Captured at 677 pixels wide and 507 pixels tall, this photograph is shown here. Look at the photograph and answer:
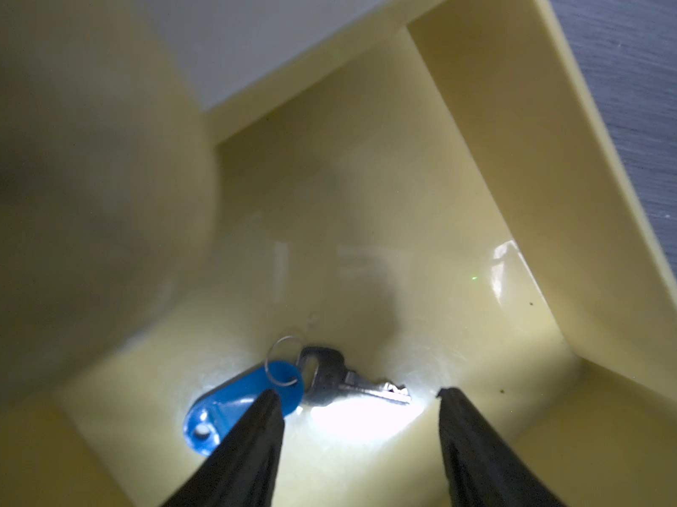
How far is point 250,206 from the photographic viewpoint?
0.115 meters

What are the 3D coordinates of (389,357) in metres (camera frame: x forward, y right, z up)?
(0.124, 0.022, -0.042)

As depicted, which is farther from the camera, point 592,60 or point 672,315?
point 592,60

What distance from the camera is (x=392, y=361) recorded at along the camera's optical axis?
12.4cm

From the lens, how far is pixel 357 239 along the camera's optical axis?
11.9cm

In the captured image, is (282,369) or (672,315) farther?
(282,369)

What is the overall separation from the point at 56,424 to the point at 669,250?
0.278m

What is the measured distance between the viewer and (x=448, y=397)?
8.4cm

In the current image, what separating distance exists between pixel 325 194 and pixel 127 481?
0.129 m

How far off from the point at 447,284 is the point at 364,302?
3.8 cm

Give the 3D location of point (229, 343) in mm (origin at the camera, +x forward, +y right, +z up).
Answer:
(117, -43, -33)

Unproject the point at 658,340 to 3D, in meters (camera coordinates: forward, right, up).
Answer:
(0.085, 0.102, -0.026)

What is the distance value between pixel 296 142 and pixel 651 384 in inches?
6.21

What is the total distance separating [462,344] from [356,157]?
91mm

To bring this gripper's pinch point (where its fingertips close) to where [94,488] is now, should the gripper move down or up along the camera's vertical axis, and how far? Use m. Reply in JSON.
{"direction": "down", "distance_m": 0.030}

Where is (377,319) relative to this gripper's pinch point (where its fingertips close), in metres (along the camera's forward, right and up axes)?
(0.026, 0.011, 0.021)

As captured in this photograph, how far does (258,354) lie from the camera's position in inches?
4.64

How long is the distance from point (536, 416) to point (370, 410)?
7.7 cm

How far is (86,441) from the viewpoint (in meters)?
0.114

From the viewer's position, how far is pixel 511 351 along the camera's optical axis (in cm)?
12.9

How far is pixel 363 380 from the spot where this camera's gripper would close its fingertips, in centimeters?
2.6

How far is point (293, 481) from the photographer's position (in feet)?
0.403

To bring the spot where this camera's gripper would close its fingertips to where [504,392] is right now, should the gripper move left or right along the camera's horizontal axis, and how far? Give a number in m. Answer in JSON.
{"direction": "right", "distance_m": 0.071}

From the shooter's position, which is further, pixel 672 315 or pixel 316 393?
pixel 316 393

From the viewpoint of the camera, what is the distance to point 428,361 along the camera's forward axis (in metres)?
0.126
